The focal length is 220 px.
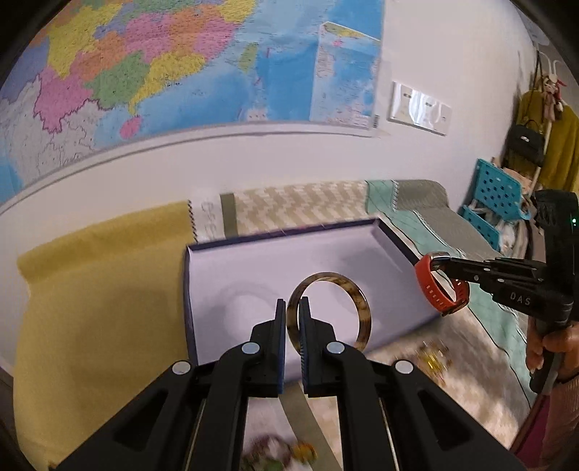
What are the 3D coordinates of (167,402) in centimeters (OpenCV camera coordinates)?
(-3.5, 4.3, 4.5)

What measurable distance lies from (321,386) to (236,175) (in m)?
0.332

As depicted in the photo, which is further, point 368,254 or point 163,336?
point 368,254

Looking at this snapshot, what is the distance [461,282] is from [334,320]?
0.459 feet

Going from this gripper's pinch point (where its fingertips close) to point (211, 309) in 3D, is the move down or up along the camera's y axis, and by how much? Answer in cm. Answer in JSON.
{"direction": "down", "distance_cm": 3.0}

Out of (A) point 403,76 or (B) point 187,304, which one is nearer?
(B) point 187,304

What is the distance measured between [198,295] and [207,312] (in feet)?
0.090

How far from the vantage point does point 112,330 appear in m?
0.184

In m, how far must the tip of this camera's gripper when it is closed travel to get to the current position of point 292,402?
0.105

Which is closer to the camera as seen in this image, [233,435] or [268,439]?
[233,435]

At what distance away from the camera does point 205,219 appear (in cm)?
33.1

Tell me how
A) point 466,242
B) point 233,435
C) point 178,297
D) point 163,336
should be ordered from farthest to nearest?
point 466,242 → point 178,297 → point 163,336 → point 233,435

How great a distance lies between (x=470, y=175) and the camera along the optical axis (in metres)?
0.620

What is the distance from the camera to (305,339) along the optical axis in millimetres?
84

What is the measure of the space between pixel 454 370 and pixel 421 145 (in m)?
0.494

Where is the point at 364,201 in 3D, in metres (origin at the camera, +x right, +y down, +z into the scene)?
(0.158, -0.102, 0.442)

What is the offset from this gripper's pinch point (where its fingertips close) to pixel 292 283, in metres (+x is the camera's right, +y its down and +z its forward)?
(0.003, 0.005, 0.135)

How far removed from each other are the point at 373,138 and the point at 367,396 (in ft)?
1.480

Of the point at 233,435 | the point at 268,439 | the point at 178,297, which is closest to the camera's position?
the point at 233,435

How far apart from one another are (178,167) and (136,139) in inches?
3.22

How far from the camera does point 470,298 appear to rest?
0.854ft

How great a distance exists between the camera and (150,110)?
213mm

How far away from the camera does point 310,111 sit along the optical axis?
12.14 inches

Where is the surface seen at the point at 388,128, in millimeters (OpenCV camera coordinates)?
(205, -252, 380)

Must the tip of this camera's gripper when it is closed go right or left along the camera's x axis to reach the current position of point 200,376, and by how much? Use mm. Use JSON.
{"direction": "left", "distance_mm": 31}

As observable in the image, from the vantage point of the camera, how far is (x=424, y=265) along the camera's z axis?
0.555ft

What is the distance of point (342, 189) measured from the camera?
0.407 m
